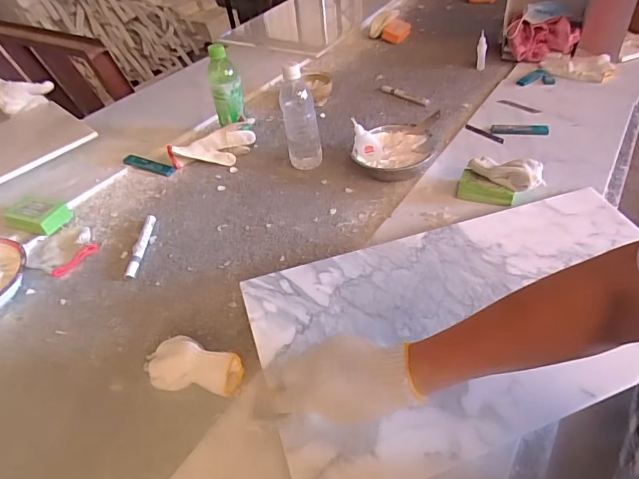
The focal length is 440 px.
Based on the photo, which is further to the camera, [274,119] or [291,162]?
[274,119]

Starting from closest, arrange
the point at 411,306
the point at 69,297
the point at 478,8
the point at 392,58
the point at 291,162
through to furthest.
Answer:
the point at 411,306 < the point at 69,297 < the point at 291,162 < the point at 392,58 < the point at 478,8

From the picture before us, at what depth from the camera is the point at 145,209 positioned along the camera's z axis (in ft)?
2.732

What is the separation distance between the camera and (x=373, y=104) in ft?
3.473

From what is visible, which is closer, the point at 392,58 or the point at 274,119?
the point at 274,119

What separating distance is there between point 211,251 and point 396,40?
3.133ft

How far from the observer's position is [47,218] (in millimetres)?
785

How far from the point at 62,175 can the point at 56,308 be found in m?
0.353

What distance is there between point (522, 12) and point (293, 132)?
759 millimetres

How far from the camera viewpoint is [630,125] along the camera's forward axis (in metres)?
0.871

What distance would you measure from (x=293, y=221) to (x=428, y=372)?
1.423ft

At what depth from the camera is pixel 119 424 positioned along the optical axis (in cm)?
53.7

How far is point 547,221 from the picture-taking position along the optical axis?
65.9 cm

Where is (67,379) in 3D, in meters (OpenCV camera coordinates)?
(-0.320, 0.179, 0.592)

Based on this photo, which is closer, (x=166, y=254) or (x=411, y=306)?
(x=411, y=306)

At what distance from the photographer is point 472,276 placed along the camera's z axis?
59.1cm

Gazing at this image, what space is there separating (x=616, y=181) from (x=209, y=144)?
2.566 feet

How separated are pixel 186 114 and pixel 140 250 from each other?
488 millimetres

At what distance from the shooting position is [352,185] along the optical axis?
2.705ft

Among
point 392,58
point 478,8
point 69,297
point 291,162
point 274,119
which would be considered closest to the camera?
point 69,297

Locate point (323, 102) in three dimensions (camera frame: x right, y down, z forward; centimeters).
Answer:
(1.1, -33.8, 107.9)

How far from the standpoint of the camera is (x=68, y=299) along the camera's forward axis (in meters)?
0.693

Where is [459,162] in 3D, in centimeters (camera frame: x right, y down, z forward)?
(27.1, -15.0, 83.0)
